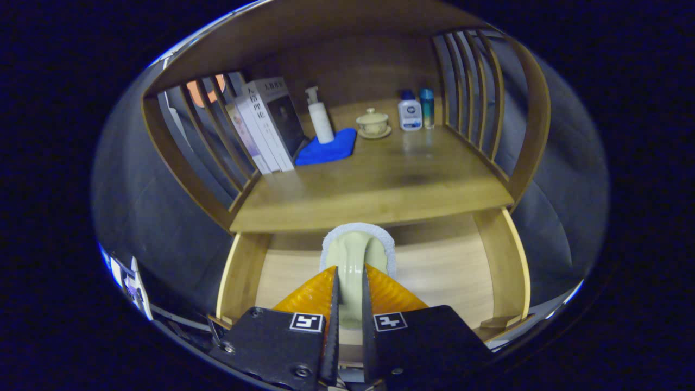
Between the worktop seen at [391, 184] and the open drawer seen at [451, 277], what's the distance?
9.0in
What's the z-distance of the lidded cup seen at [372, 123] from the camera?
15.6in
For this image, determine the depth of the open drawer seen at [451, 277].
9.8in
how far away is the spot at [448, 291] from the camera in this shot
9.1in
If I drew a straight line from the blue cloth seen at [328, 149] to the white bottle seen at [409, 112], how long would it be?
9.4in
